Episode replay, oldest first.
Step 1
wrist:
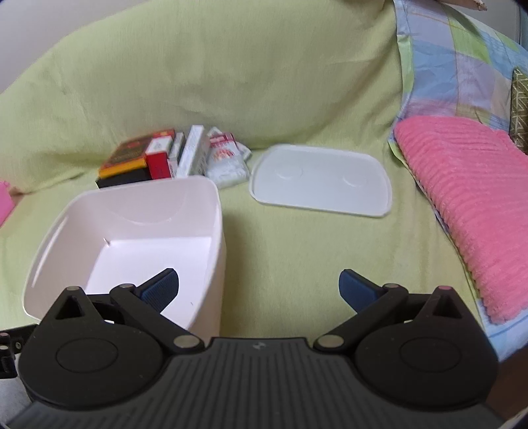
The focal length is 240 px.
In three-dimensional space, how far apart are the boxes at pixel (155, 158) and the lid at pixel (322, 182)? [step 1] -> 33.5 cm
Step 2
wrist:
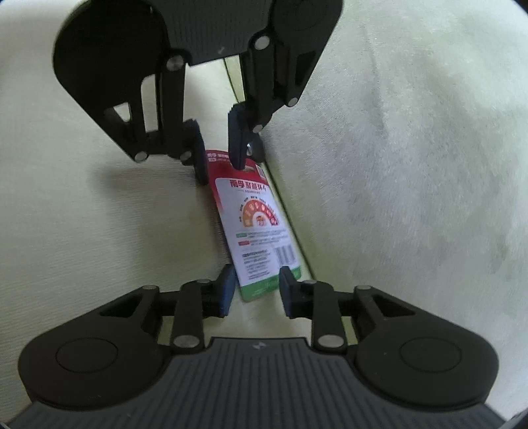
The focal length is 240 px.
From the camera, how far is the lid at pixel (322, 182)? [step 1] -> 49.3 cm
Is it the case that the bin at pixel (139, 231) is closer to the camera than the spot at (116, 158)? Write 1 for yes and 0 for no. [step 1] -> 1
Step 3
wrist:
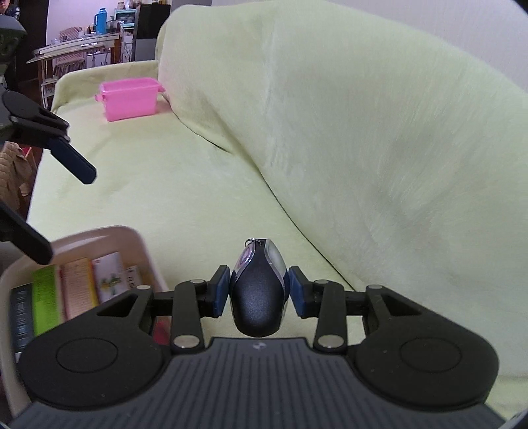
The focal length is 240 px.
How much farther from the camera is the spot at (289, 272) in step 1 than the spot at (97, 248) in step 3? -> 8.6 cm
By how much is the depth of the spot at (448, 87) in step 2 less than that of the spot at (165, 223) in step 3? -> 29.4 cm
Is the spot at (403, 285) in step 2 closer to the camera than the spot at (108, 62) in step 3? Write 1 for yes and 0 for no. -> 1
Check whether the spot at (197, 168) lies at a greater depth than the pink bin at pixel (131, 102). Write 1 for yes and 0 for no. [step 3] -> 0
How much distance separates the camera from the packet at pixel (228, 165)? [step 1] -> 50.5 cm
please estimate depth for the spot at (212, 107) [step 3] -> 69.9 cm
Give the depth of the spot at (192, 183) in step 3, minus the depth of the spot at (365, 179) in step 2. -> 33.0 cm
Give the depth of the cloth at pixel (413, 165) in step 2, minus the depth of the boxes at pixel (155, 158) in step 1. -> -23.0 cm
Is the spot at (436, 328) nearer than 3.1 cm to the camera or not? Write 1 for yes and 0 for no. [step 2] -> 0
